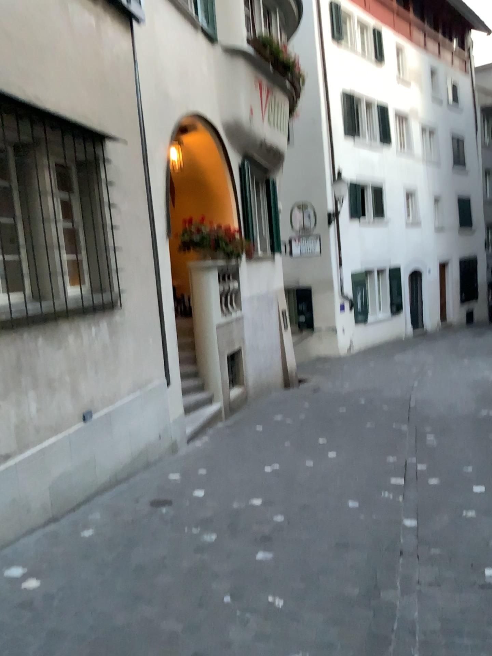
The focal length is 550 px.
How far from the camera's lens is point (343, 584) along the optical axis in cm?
293

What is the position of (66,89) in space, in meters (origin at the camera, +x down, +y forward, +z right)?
(-1.84, 4.35, -1.42)

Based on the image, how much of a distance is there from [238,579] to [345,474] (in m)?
2.10

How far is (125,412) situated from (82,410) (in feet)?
2.33

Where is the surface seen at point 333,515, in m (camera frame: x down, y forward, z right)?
(1.42, 3.99, 0.64)

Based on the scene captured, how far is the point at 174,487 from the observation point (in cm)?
468

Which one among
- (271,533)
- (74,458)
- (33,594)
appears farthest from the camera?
(74,458)

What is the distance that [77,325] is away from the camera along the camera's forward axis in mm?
4312

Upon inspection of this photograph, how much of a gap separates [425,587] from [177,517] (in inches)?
71.6

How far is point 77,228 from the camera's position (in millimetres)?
4422

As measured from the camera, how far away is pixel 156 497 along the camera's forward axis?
443cm

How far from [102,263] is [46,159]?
3.54ft

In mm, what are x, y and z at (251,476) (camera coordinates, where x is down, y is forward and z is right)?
(1397, 4898, 56)

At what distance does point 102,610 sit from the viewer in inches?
105

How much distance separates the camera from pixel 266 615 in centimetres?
262

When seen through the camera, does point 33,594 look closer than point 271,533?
Yes

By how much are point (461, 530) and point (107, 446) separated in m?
2.82

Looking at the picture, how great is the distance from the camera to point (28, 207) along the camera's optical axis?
3.71 metres

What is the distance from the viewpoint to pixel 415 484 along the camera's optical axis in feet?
14.9

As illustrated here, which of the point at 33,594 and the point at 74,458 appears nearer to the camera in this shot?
the point at 33,594

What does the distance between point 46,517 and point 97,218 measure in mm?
2457

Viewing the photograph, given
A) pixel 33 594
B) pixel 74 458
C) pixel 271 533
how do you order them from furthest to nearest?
1. pixel 74 458
2. pixel 271 533
3. pixel 33 594
